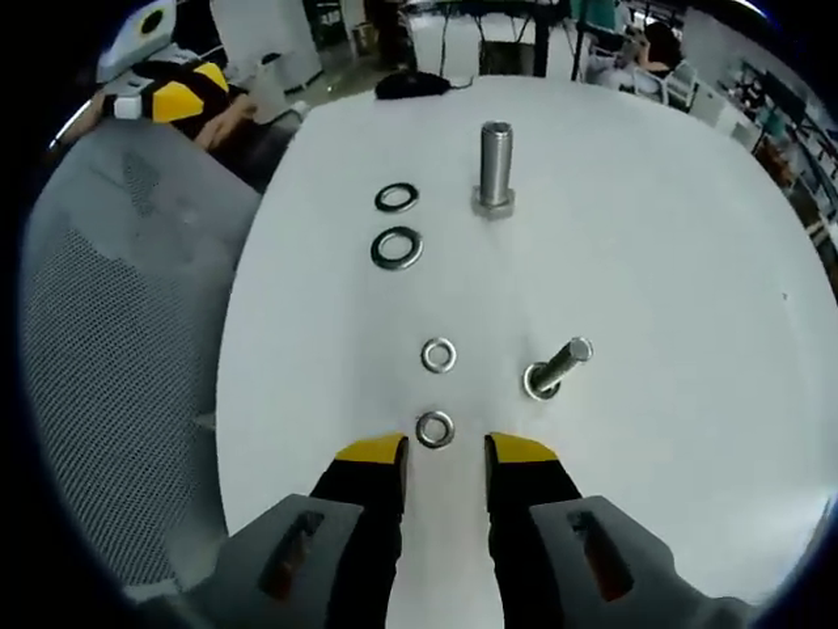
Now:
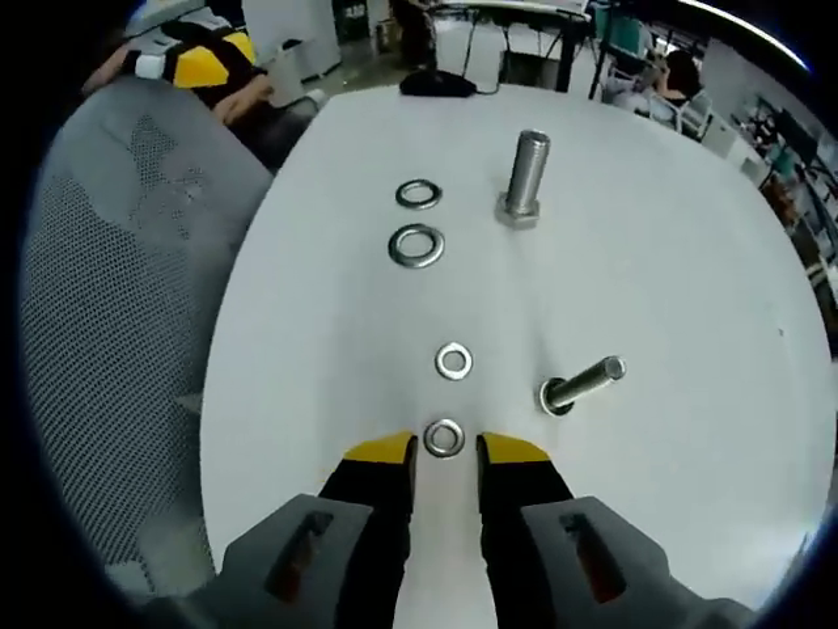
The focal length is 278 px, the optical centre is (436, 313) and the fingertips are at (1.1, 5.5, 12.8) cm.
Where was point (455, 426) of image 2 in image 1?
[444, 417]
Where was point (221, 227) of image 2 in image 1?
[217, 250]
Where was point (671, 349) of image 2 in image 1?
[658, 325]
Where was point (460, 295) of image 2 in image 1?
[441, 291]
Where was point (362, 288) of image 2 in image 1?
[349, 294]
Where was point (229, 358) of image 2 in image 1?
[236, 371]
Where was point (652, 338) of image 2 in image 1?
[638, 316]
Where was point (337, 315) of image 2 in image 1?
[328, 323]
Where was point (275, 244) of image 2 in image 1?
[268, 261]
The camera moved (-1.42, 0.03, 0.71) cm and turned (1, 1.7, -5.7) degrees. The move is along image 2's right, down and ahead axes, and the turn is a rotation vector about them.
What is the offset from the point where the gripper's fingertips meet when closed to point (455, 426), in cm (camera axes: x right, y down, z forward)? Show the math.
Same point in image 1: (444, 417)
Lens distortion: small
With the camera's turn undone = (444, 417) rotated by (-1, -1.7, 5.7) degrees = (425, 422)
Parallax in x = 425 - 455 = -30 px
Pixels from centre = 425 - 436 = -11 px
Depth = (focal length * move right - pixels from centre * move ahead) / parallax = (278 * (-1.42) - (-11) * 0.71) / (-30) = (-394.76 - (-7.81)) / (-30) = -386.95 / (-30) = 12.9 cm
Right of the camera ~ 0.9 cm
Down from the camera ~ 5.6 cm
From the fingertips = (right, down, depth) - fingertips = (0.9, 5.6, 12.9) - (1.1, 5.5, 12.8) = (-0.2, 0.1, 0.1) cm
Between the fingers? yes
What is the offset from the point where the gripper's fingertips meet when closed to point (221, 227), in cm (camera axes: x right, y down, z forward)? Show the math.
Same point in image 1: (217, 250)
Lens distortion: too large to triangulate
Depth by eye ~ 18.6 cm
Right of the camera ~ -19.4 cm
Down from the camera ~ -7.8 cm
From the fingertips = (right, down, depth) - fingertips = (-19.4, -7.8, 18.6) - (1.1, 5.5, 12.8) = (-20.5, -13.3, 5.8) cm
Between the fingers? no
